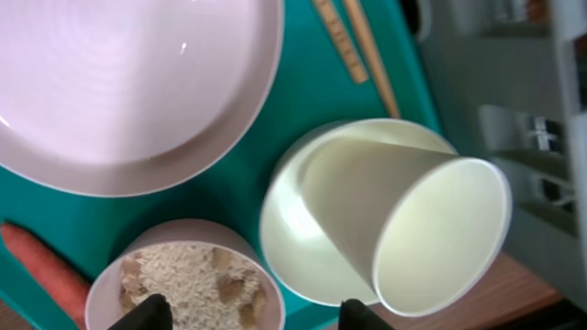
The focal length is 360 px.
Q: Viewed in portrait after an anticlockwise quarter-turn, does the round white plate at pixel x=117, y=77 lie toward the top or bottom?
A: Bottom
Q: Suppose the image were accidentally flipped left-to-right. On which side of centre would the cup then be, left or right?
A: Left
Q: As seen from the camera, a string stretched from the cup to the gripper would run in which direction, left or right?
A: Left
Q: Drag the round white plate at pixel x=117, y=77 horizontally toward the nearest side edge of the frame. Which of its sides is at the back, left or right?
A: Right
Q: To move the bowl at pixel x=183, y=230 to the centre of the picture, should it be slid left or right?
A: Right
